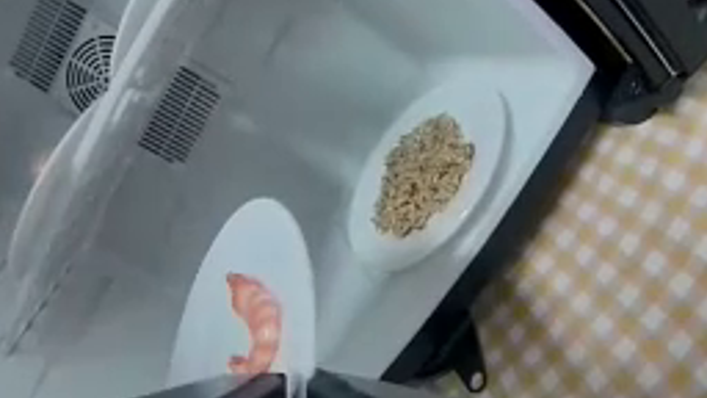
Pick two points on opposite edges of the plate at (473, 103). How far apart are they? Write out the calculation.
True size ~ 15.4 cm
Opposite edges: (360, 258), (494, 89)
Size in the image = sqrt((494 - 360)**2 + (258 - 89)**2) = 216 px
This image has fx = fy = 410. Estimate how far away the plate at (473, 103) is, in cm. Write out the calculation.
Depth = focal length * true size / size in the image = 410 * 15.4 / 216 = 29.2 cm
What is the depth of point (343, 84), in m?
0.389
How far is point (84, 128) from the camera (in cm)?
21.5
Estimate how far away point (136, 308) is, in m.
0.375
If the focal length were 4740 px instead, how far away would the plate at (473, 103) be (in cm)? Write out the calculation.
Depth = focal length * true size / size in the image = 4740 * 15.4 / 216 = 337.9 cm
